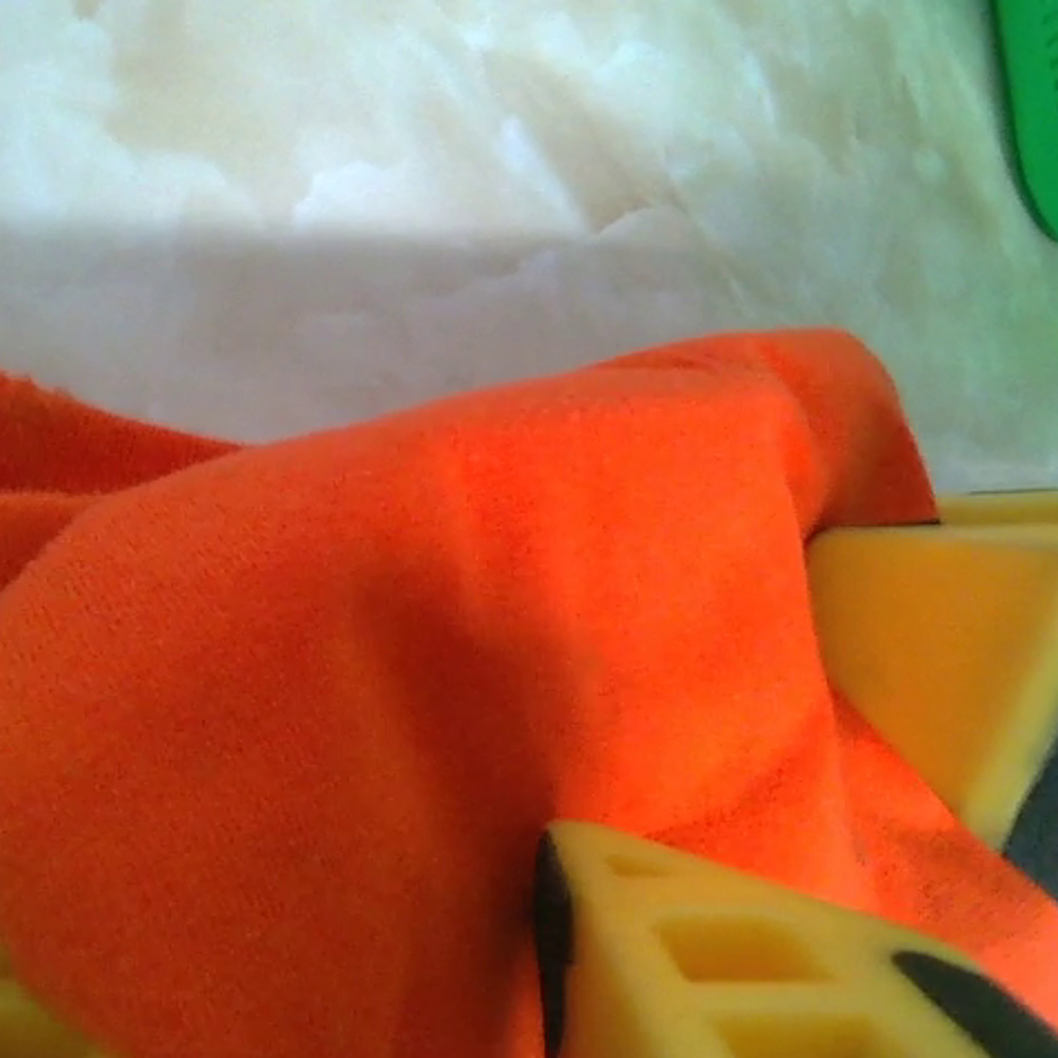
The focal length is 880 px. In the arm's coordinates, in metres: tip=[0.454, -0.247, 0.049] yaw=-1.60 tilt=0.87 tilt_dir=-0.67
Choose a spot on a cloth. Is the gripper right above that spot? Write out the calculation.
Cloth: pixel (234, 721)
Where the gripper would land: (412, 860)
Error right in the picture ~ -0.028 m
Error up in the picture ~ 0.014 m
Picture right, in the arm's axes = (cos(yaw), sin(yaw)) = (cos(-1.60), sin(-1.60)) = (-0.029, -1.000)
Picture up, in the arm's axes = (-sin(yaw), cos(yaw)) = (1.000, -0.029)
Move = error right * picture right + error up * picture up = -0.028 * (-0.029, -1.000) + 0.014 * (1.000, -0.029) = (0.015, 0.028) m
New position = tip + move = (0.454, -0.247) + (0.015, 0.028) = (0.469, -0.219) m
Distance to move = sqrt(0.015**2 + 0.028**2) = 0.032 m
Lined up (within 0.02 m)? 0.032 >= 0.02, so no
